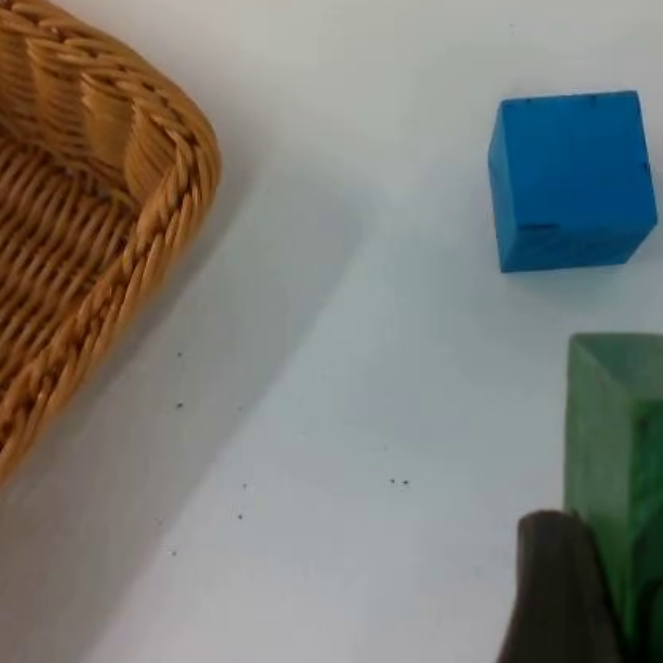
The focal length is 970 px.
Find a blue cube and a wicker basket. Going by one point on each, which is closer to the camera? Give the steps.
Blue cube: at (569, 158), depth ≈ 33.3 cm
Wicker basket: at (64, 162), depth ≈ 36.7 cm
Comparison: 33.3 < 36.7
Closer to the camera: blue cube
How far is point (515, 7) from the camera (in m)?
0.403
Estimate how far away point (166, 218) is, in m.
0.309
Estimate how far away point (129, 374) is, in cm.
35.8
